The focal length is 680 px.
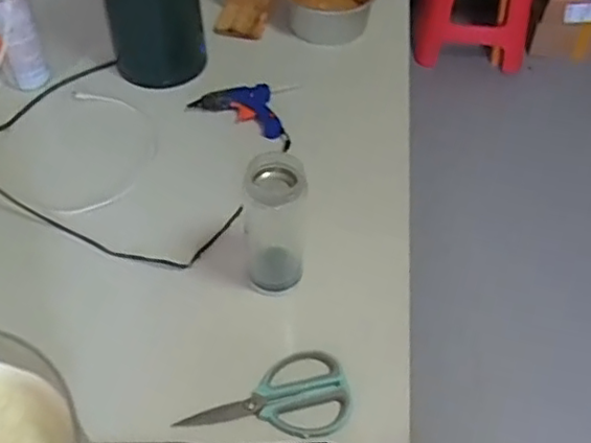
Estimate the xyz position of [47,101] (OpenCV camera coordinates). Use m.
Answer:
(-0.360, -0.174, 0.995)

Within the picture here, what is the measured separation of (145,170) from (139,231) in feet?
0.299

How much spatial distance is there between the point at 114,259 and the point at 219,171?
210mm

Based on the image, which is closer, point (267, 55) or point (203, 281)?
point (203, 281)

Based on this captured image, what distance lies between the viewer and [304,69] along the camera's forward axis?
115.1 cm

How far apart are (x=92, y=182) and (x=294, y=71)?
0.396 m

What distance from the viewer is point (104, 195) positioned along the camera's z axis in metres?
0.947

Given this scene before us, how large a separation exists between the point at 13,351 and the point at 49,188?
0.796 ft

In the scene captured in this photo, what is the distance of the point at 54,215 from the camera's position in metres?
0.885

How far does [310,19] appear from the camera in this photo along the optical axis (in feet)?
3.649

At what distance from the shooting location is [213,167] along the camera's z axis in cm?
98.3

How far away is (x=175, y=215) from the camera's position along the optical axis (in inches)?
37.53

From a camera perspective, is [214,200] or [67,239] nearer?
[67,239]

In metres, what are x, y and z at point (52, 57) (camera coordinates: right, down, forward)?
(-0.402, -0.271, 1.131)

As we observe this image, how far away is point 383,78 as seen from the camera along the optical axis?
1194 millimetres

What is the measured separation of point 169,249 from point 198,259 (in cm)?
11.2

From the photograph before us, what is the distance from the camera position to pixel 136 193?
95.7 cm

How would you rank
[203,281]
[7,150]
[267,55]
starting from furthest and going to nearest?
[267,55]
[7,150]
[203,281]

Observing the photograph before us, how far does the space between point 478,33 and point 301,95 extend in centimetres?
142.4

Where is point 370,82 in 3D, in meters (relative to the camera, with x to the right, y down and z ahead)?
(0.133, -0.247, 1.190)

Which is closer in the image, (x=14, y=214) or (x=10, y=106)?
(x=14, y=214)

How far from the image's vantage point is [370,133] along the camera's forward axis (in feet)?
3.941

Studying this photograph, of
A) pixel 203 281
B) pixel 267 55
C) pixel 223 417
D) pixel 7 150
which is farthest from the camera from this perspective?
pixel 267 55
